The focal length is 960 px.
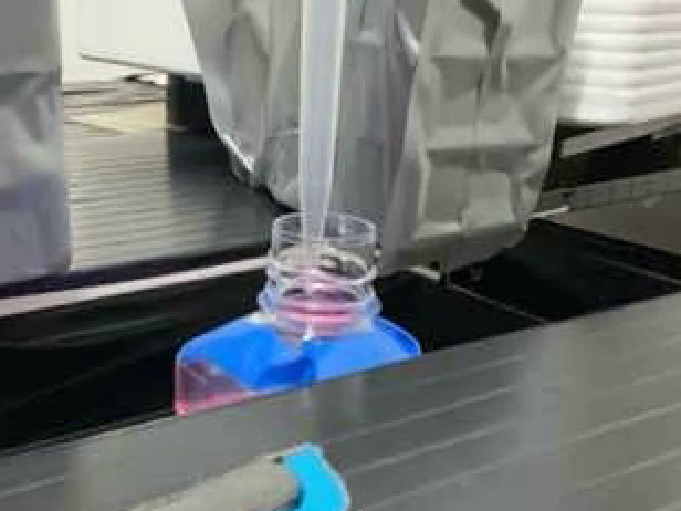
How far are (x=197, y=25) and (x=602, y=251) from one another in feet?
1.278

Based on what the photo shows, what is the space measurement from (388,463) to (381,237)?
0.180 metres

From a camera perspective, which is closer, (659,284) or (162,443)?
(162,443)

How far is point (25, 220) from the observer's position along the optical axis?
333mm

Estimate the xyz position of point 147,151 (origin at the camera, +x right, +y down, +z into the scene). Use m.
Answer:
(-0.117, -0.064, 0.586)

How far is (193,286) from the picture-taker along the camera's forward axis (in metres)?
0.399

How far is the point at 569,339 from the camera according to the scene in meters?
0.329

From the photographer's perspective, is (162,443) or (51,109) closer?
(162,443)

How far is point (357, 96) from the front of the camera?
1.353 feet

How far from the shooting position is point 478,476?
0.775ft

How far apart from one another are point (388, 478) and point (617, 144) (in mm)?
416

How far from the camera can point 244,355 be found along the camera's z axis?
1.017 feet

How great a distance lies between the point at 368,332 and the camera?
0.315 metres

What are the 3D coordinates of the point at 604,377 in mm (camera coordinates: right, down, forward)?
(78, 37, 301)

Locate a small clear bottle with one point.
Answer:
[306,339]

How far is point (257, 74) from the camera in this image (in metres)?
0.494

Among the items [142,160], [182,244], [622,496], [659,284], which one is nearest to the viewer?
[622,496]

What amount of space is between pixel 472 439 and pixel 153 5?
43.5 centimetres
